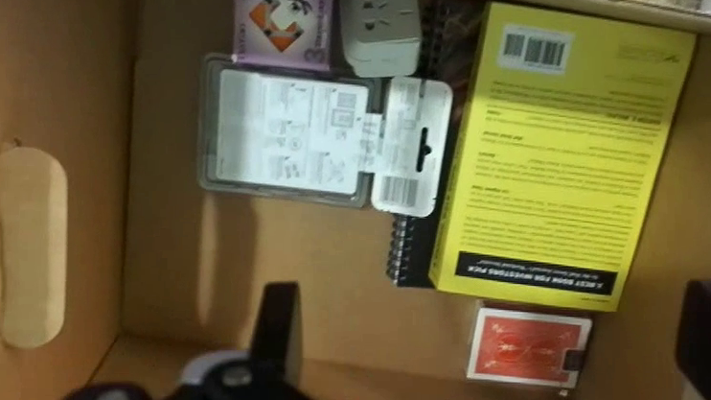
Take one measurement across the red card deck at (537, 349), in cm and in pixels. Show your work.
Real span ≈ 9.3 cm
Edges: (471, 342), (584, 354)
Span in the image = √((584 − 471)² + (354 − 342)²) = 114 px
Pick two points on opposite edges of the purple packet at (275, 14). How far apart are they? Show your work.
Real span ≈ 6.3 cm
Edges: (234, 11), (331, 19)
Span in the image = √((331 − 234)² + (19 − 11)²) = 97 px
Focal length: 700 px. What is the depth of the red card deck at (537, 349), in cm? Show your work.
Distance = focal length × real span ÷ span in the image = 700 × 9.3 ÷ 114 = 57.1 cm
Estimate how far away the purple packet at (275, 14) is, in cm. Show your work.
Distance = focal length × real span ÷ span in the image = 700 × 6.3 ÷ 97 = 45.5 cm
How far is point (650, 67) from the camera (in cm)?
47.5
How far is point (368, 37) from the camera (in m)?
0.46
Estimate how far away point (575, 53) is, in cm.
47.2
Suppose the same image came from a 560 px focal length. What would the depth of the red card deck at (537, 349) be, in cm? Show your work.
Distance = focal length × real span ÷ span in the image = 560 × 9.3 ÷ 114 = 45.7 cm
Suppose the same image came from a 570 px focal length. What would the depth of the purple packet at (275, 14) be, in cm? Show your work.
Distance = focal length × real span ÷ span in the image = 570 × 6.3 ÷ 97 = 37.0 cm
